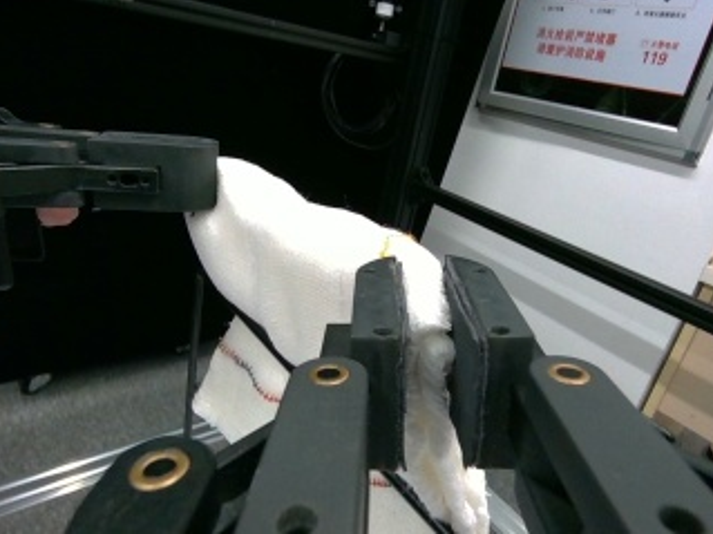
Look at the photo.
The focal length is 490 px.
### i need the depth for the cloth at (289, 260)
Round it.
about 15 cm

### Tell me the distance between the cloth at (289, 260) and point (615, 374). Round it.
about 132 cm

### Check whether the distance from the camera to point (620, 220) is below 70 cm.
no

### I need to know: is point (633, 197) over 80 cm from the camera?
yes

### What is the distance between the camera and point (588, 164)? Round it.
about 123 cm

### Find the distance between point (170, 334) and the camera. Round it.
about 150 cm

